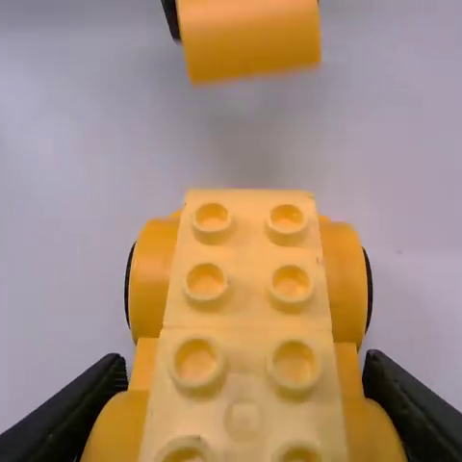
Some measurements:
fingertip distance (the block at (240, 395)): 3.1 cm.
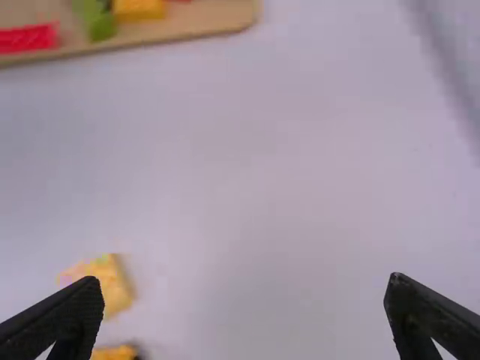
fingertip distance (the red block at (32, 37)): 38.1 cm.
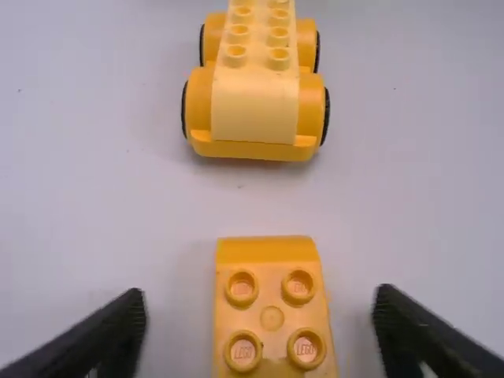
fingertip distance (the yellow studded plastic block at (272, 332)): 1.4 cm.
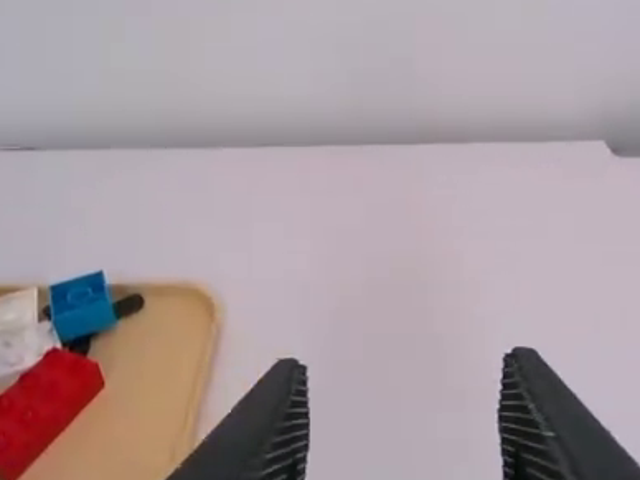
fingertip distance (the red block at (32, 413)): 30.9 cm.
